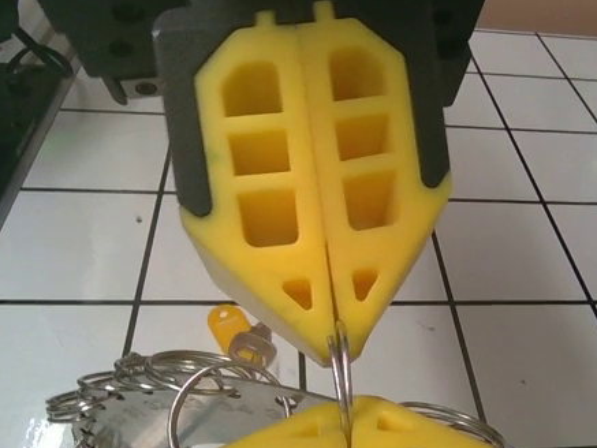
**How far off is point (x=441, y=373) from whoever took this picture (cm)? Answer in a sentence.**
The distance from the camera to point (x=441, y=373) comes out to 31.2 centimeters.

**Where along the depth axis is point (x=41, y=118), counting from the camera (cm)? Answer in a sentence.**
The depth of point (x=41, y=118) is 45.9 centimeters.

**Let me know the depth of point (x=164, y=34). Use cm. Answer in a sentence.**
The picture puts point (x=164, y=34) at a depth of 9.9 centimeters.

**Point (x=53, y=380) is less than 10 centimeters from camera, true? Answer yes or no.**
no

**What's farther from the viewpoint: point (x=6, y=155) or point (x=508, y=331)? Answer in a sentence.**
Between point (x=6, y=155) and point (x=508, y=331), the greater distance from the camera belongs to point (x=6, y=155).

